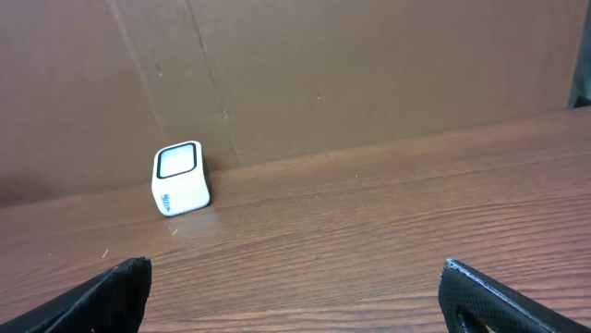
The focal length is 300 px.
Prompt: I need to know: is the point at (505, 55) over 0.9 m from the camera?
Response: No

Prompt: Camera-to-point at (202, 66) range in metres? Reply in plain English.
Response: Its depth is about 0.584 m.

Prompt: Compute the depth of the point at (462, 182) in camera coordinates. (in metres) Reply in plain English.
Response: That's 0.444 m.

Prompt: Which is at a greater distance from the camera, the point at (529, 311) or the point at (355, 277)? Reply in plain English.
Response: Probably the point at (355, 277).

